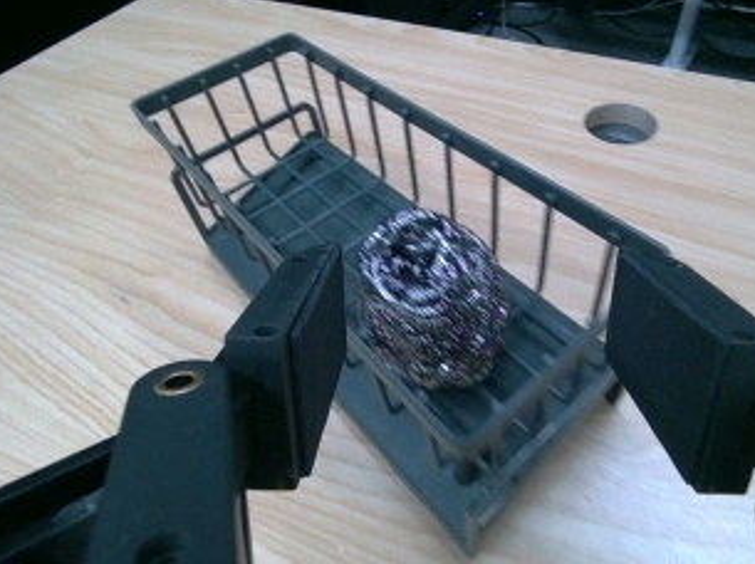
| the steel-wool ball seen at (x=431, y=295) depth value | 16.6 cm |
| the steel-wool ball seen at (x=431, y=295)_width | 5.1 cm |
